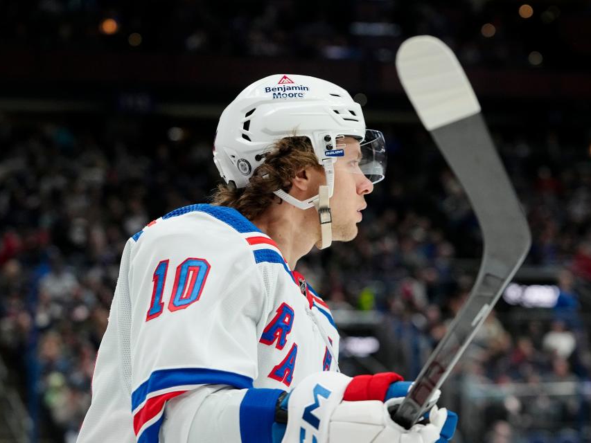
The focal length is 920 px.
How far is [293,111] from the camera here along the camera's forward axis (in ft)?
6.99

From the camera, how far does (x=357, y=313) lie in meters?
10.4

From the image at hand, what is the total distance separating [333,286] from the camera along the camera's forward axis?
1147 cm

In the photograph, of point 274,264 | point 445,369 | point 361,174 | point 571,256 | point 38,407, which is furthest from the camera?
point 571,256

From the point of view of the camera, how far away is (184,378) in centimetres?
163

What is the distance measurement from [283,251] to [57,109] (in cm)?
1766

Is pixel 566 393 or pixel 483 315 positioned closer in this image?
pixel 483 315

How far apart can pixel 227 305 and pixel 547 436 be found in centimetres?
756

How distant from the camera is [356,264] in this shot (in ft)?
43.2

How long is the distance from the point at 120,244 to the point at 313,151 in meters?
10.2

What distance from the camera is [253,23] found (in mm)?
18323

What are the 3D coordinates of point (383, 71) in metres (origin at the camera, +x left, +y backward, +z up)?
(-1.78, -18.68, 3.04)

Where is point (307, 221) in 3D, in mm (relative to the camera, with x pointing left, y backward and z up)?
(-28, -2222, 1)

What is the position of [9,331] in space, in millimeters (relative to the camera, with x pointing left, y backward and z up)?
(3048, -9864, -1177)

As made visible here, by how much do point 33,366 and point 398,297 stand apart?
177 inches

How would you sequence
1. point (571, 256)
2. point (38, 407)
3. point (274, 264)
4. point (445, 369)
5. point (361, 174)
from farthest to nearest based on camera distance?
point (571, 256) → point (38, 407) → point (361, 174) → point (274, 264) → point (445, 369)

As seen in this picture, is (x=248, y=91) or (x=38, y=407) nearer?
(x=248, y=91)

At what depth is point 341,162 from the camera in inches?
87.5

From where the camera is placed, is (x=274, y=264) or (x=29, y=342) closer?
(x=274, y=264)

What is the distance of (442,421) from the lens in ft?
4.98

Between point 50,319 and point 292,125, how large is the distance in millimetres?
7800

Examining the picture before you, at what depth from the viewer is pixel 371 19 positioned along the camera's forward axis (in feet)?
63.3

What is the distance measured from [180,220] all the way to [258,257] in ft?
0.57
